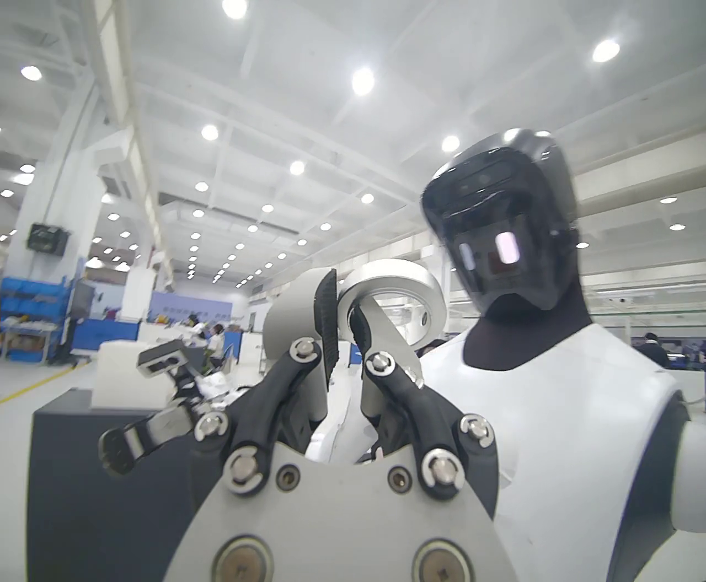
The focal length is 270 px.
How far into the scene is the spot at (x=594, y=372), counting from the camera? Roughly is fine. Don't use digits.
Two hundred forty-one millimetres.

Find out if the spot at (x=321, y=299) is farther than 51 millimetres from the camera
Write 1 for yes and 0 for no.
1

Find out if the spot at (x=482, y=371) is farther than 200 millimetres from the camera
Write 1 for yes and 0 for no.
1

What's the distance between the spot at (x=225, y=457) and the spot at (x=352, y=25)? Roughly is fine. Don't use digits.
Four thousand nine hundred twenty-eight millimetres.

At what distance from the camera does the spot at (x=352, y=25) appear? Roughly is fine. Don't use digits.
Three thousand three hundred thirty-eight millimetres.

Find the distance between the spot at (x=225, y=457) and the camera. Roughly is fine. Don't use digits.
Sixty-five millimetres.

